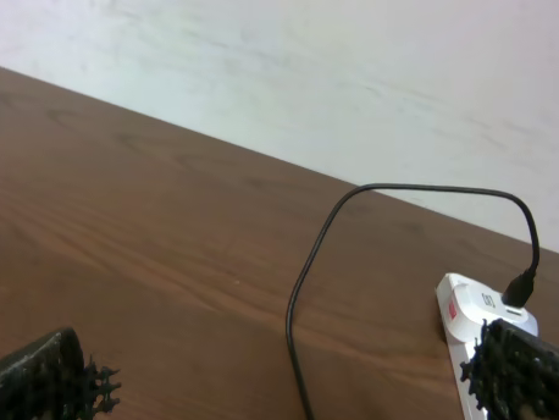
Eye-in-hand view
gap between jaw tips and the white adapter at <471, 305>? 11.3 inches.
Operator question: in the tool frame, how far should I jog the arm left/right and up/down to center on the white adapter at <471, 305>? Right by 6.4 inches; down by 5.2 inches.
